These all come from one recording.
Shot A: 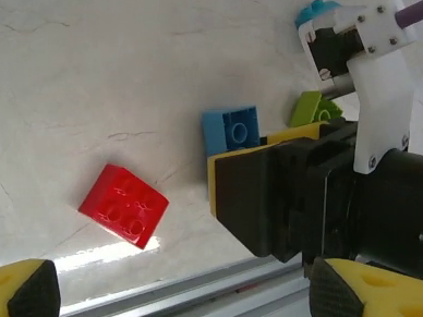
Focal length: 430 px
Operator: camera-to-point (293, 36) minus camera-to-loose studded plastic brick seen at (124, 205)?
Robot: Around 101 mm deeper.
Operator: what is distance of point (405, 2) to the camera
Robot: Its depth is about 438 mm.
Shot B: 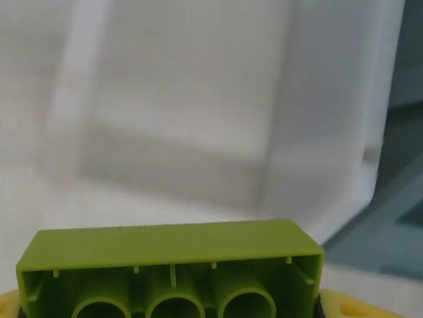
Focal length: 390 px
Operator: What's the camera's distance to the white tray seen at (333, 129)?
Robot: 163 mm from the camera.
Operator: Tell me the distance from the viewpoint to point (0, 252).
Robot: 180 mm from the camera.
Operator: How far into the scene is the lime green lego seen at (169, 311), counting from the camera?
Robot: 90 mm or so.
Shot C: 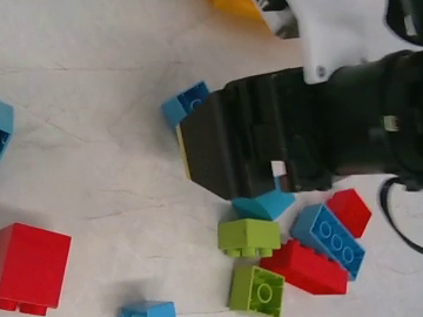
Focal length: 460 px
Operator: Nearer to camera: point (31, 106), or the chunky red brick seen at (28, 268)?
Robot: The closer one is the chunky red brick seen at (28, 268).
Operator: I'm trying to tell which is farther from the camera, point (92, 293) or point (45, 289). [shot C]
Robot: Point (92, 293) sits farther back.
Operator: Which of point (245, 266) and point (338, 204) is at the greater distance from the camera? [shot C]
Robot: Point (338, 204), I'd say.
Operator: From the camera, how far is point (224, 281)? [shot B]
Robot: It's 88 mm away.
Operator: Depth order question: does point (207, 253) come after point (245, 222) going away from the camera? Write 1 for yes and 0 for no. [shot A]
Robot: 1
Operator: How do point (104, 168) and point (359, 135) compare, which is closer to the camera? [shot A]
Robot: Pretty sure it's point (359, 135).
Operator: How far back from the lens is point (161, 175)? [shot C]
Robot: 323 mm.
